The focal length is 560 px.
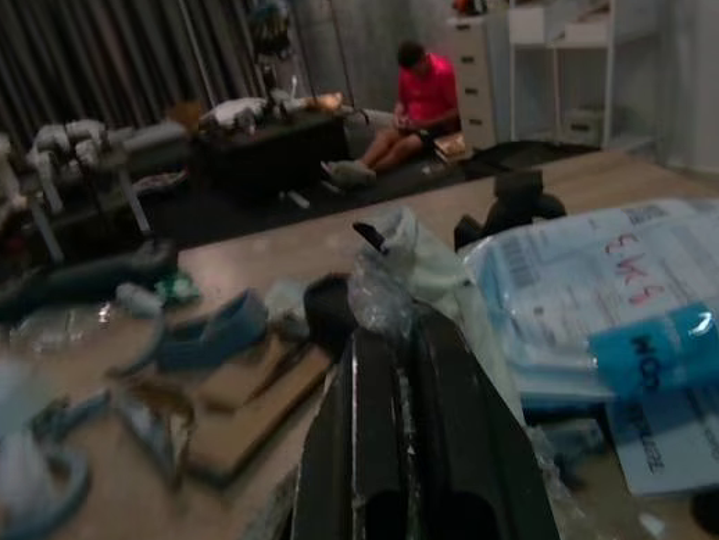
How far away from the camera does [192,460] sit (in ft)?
1.09

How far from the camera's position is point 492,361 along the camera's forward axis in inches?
4.55

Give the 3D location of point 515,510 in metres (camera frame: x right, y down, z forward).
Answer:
(0.018, 0.027, 0.066)

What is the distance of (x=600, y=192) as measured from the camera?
593mm

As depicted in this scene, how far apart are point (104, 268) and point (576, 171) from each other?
52.9 cm

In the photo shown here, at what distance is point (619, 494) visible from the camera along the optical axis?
269 mm

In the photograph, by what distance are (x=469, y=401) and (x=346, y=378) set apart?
0.02 m

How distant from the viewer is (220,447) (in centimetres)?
33.7

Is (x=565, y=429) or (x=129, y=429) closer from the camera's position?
(x=565, y=429)

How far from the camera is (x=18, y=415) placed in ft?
1.23

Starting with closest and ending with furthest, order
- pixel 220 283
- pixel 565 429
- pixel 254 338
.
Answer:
pixel 565 429 < pixel 254 338 < pixel 220 283

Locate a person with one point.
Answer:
[428, 92]

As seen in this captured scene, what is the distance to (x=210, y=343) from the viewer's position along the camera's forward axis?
42.6 cm

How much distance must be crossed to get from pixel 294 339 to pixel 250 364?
38 millimetres

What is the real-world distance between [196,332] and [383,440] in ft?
1.32

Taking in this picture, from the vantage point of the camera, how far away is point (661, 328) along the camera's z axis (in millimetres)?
271

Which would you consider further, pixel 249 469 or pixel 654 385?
pixel 249 469

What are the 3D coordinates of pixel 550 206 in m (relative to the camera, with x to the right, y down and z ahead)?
(0.130, -0.044, 0.388)
